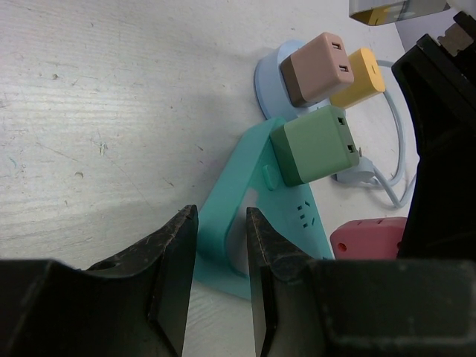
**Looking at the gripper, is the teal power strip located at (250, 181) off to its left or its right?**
Right.

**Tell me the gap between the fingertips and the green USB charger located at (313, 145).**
~7.3 cm.

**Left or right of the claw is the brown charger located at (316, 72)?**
Right.

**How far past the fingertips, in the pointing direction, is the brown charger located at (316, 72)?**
~11.8 cm.

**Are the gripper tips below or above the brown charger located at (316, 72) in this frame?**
Below.

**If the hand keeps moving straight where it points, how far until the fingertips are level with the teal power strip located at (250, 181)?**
~2.3 cm.

